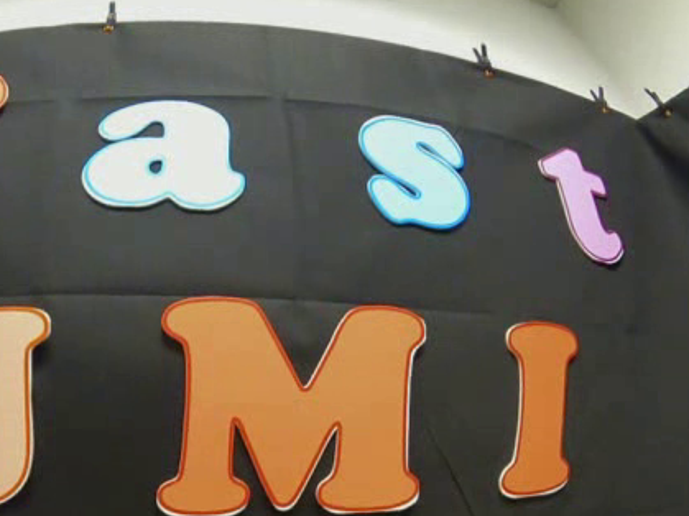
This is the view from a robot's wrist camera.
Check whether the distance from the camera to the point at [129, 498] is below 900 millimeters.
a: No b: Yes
b
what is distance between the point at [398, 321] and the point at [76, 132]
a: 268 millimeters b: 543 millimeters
b
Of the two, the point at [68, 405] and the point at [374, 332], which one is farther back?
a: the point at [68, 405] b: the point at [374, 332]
b
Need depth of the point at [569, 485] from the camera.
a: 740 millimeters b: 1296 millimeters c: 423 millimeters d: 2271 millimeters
a
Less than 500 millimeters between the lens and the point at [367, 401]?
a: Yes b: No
b
